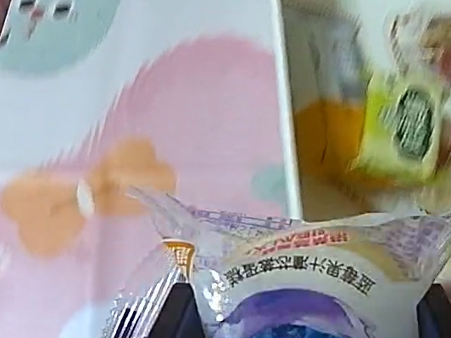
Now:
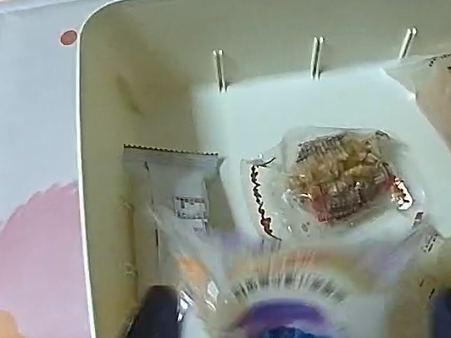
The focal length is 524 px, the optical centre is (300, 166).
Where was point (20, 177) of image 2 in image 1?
[168, 29]
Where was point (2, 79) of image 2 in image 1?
out of view
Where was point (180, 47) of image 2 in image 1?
out of view
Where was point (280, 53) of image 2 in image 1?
out of view
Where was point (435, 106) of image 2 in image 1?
out of view
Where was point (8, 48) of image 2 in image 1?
out of view
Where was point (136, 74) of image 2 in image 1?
out of view
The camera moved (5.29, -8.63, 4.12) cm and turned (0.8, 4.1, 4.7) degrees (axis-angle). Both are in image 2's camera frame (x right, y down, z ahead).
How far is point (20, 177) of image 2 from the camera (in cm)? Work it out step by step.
Same point in image 1: (168, 29)
Lens distortion: too large to triangulate
Estimated depth: about 29.1 cm
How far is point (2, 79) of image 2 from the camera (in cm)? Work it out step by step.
Same point in image 1: out of view, so can't triangulate
Estimated depth: about 31.8 cm
